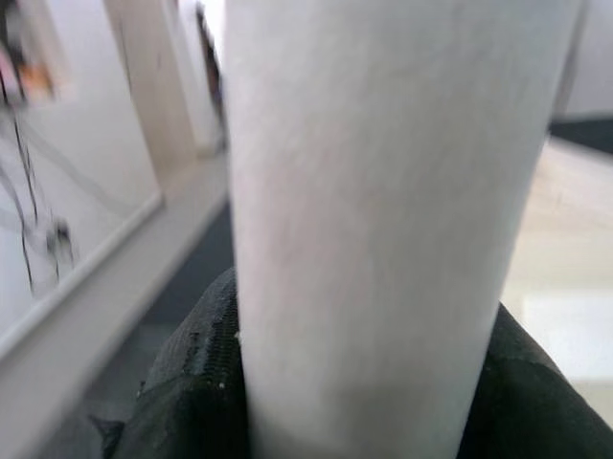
Question: How far away from the viewer does the spot at pixel (227,304) sit (centimeters)? Answer in a sentence.
Answer: The spot at pixel (227,304) has a depth from the camera of 7.0 cm.

Question: please estimate depth for the spot at pixel (235,355)
Measure in centimeters. Answer in a sentence.
Answer: From where the picture was taken, the spot at pixel (235,355) is about 6.1 cm away.

Question: How far from the spot at pixel (346,194) is the spot at pixel (342,382) (centimeters)? Answer in a sentence.
Answer: In the real scene, the spot at pixel (342,382) and the spot at pixel (346,194) are separated by 2.6 cm, point to point.

Question: Estimate the distance from the camera to the spot at pixel (346,194). Measure in centimeters. Answer in a sentence.
Answer: The spot at pixel (346,194) has a depth from the camera of 5.3 cm.

Question: Say the depth of the spot at pixel (304,411). Measure in centimeters. Answer in a sentence.
Answer: The estimated depth of the spot at pixel (304,411) from the camera is 5.6 cm.

Question: How far is the spot at pixel (235,355) to the spot at pixel (227,304) (centimeters)? Answer in a sentence.
Answer: The direct distance between the spot at pixel (235,355) and the spot at pixel (227,304) works out to 1.2 cm.

